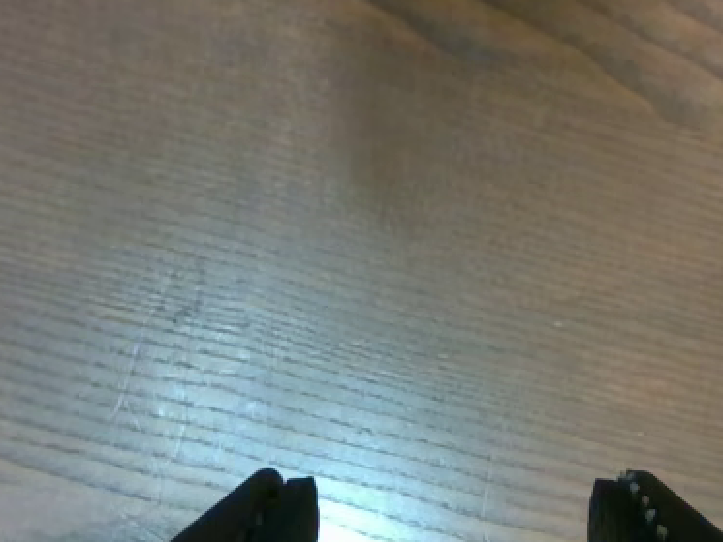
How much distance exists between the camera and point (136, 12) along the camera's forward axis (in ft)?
0.694

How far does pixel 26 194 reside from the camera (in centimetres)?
22.0

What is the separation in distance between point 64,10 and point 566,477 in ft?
0.782

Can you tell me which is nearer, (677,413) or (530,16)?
(530,16)

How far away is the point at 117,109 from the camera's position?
21.6cm

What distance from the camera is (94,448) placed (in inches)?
9.19

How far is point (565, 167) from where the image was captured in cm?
22.0

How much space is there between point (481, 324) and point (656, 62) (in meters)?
0.114

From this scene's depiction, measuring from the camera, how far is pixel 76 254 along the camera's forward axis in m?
0.223

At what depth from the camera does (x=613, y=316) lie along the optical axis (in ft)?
0.752

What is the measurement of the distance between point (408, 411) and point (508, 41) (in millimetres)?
137

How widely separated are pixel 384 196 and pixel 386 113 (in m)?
0.028

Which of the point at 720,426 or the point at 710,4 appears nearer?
the point at 710,4

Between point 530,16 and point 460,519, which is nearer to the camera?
point 530,16

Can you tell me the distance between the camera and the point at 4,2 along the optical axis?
8.30 inches

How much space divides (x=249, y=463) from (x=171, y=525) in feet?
0.119

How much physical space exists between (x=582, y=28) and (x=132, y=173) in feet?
0.524

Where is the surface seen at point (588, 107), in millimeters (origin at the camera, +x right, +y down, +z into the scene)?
(81, -59, 217)

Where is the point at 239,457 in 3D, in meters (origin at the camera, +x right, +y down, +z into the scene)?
(-0.043, 0.068, 0.235)

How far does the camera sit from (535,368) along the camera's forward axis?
232 millimetres

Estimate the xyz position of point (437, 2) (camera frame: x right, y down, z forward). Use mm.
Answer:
(26, -90, 211)
